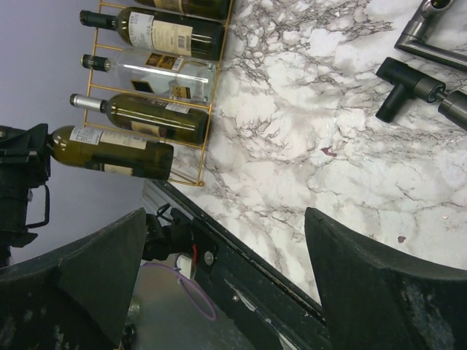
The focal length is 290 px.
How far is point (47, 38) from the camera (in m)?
0.61
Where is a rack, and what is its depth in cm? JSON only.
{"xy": [197, 182], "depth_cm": 63.0}
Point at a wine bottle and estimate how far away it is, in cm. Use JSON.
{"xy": [179, 78], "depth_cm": 56.3}
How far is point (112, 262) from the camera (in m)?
0.11
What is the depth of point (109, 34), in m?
0.67
